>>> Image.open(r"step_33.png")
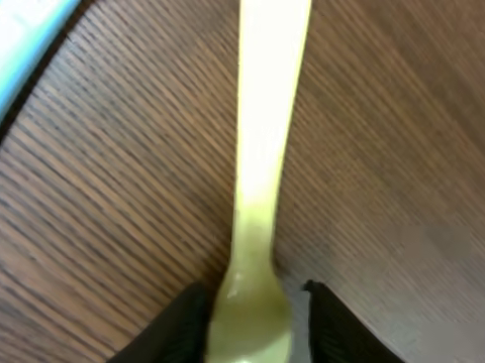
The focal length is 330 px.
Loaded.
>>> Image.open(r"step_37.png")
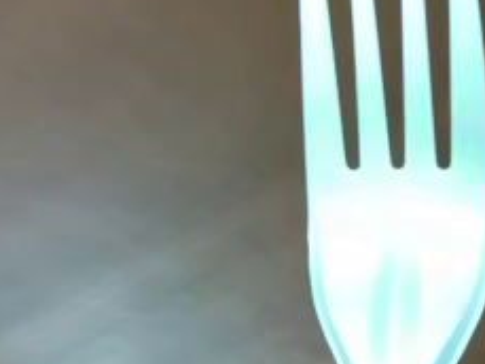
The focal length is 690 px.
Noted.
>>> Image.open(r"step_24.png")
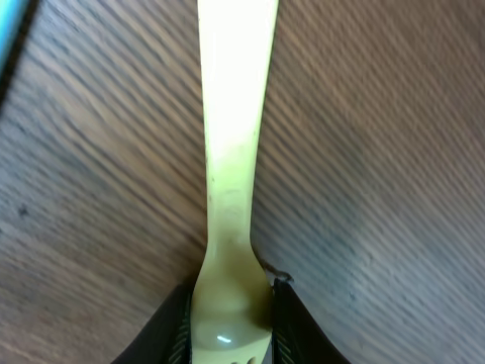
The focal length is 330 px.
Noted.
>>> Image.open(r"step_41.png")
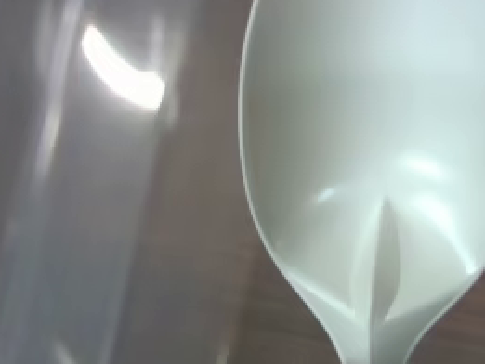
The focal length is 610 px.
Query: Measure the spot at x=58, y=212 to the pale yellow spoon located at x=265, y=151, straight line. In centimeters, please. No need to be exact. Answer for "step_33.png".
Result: Straight line: 6 cm.
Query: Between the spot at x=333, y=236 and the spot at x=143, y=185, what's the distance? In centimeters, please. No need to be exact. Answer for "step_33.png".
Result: The distance is about 6 cm.
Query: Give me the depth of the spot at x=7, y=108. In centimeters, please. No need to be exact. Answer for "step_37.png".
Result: I'd estimate 17 cm.
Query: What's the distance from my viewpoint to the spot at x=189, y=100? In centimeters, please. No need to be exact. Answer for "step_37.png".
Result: Depth: 15 cm.
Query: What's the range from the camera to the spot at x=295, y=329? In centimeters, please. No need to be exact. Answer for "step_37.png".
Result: Roughly 14 cm.
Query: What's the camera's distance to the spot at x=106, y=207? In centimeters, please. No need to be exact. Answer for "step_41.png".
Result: I'd say 26 cm.
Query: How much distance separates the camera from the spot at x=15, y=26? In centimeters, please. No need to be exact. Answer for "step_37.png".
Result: Somewhere near 17 cm.
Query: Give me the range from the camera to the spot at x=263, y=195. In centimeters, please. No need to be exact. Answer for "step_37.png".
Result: Its depth is about 15 cm.
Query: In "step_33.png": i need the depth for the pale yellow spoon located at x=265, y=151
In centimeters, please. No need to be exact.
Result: Looks like 10 cm.
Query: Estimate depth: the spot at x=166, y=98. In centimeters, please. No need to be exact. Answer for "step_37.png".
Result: Estimated at 16 cm.
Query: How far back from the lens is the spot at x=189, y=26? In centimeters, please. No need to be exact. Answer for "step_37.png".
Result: It's about 16 cm away.
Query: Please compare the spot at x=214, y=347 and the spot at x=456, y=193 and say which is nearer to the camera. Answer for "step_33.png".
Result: It's the spot at x=214, y=347.
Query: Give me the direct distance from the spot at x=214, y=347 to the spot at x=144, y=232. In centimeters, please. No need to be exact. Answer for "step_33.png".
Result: It's about 4 cm.
